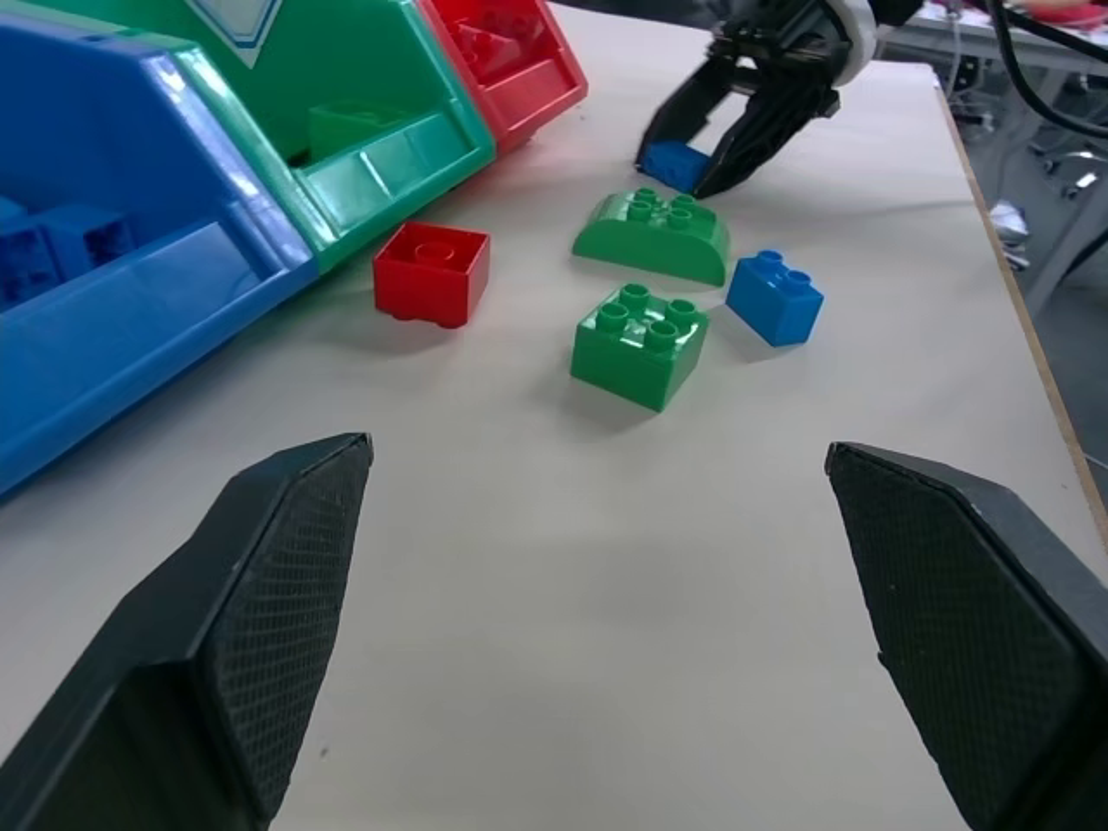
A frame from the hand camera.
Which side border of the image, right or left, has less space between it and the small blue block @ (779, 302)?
Right
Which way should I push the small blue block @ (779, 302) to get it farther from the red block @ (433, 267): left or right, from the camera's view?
Right
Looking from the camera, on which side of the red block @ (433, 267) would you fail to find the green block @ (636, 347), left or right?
Left
